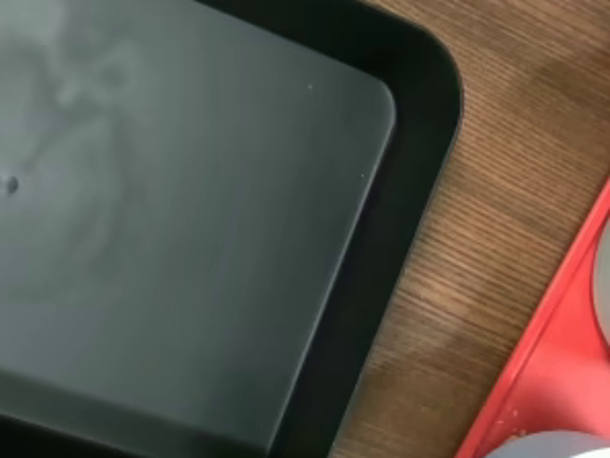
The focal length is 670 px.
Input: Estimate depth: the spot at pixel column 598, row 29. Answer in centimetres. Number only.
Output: 26.5
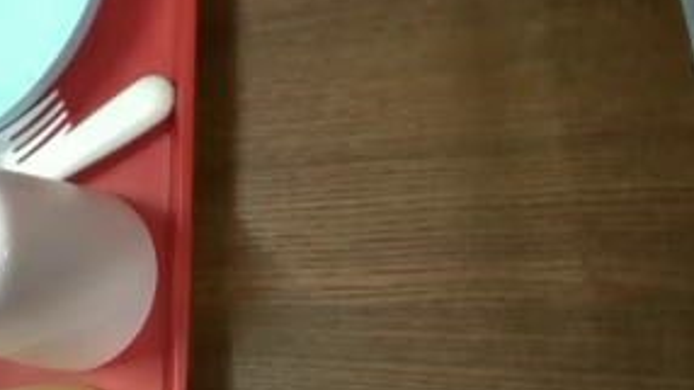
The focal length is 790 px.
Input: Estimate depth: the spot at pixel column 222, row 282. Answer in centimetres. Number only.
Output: 29.5
